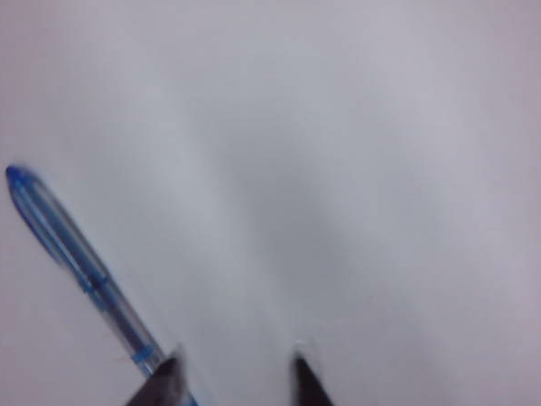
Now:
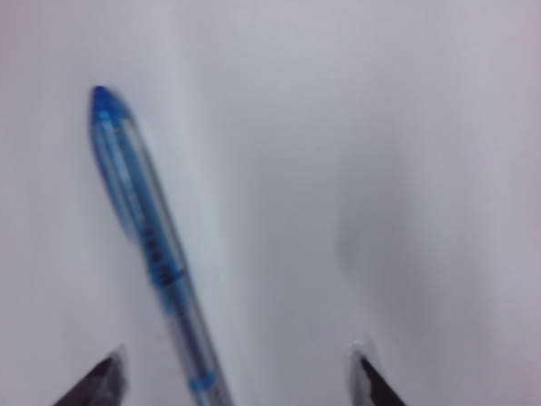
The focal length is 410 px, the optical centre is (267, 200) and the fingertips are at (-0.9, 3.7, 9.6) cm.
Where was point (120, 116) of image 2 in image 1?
[31, 182]
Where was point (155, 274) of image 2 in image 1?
[85, 284]
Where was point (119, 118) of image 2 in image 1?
[30, 183]
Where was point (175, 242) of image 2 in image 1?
[95, 258]
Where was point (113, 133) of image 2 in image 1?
[27, 195]
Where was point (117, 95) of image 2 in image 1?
[27, 170]
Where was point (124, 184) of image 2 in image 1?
[45, 227]
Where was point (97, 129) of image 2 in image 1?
[17, 194]
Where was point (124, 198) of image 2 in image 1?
[47, 237]
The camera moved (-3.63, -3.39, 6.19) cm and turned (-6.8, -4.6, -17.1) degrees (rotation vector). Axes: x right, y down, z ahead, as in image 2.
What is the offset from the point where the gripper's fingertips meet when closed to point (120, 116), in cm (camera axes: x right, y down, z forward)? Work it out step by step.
In image 1: (31, 182)
Lens distortion: small
With the camera's turn undone = (31, 182) rotated by (6.8, 4.6, 17.1) degrees = (90, 72)
Shift in y = 72 - 116 = -44 px
Pixels from centre = 72 - 200 = -128 px
Depth = (focal length * move down - pixels from centre * move ahead) / shift = (410 * (-3.39) - (-128) * 6.19) / (-44) = (-1389.9 - (-792.32)) / (-44) = -597.58 / (-44) = 13.6 cm
Right of the camera = (x - centre x) * depth / focal length = (120 - 267) * 13.6 / 410 = -4.9 cm
Down from the camera = (y - centre y) * depth / focal length = (116 - 200) * 13.6 / 410 = -2.8 cm
Offset = (right, down, depth) - fingertips = (-4.9, -2.8, 13.6) - (-0.9, 3.7, 9.6) = (-4.0, -6.5, 4.0) cm
If I closed now, would that point be between the fingertips? no
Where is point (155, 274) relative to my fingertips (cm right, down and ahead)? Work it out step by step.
In image 1: (85, 284)
Lens distortion: small
With the camera's turn undone = (85, 284) rotated by (6.8, 4.6, 17.1) degrees = (115, 183)
Shift in y = 183 - 274 = -91 px
Pixels from centre = 183 - 200 = -17 px
Depth = (focal length * move down - pixels from centre * move ahead) / shift = (410 * (-3.39) - (-17) * 6.19) / (-91) = (-1389.9 - (-105.23)) / (-91) = -1284.67 / (-91) = 14.1 cm
Right of the camera = (x - centre x) * depth / focal length = (155 - 267) * 14.1 / 410 = -3.9 cm
Down from the camera = (y - centre y) * depth / focal length = (274 - 200) * 14.1 / 410 = 2.5 cm
Offset = (right, down, depth) - fingertips = (-3.9, 2.5, 14.1) - (-0.9, 3.7, 9.6) = (-3.0, -1.2, 4.5) cm
If I closed now, would that point be between the fingertips? no
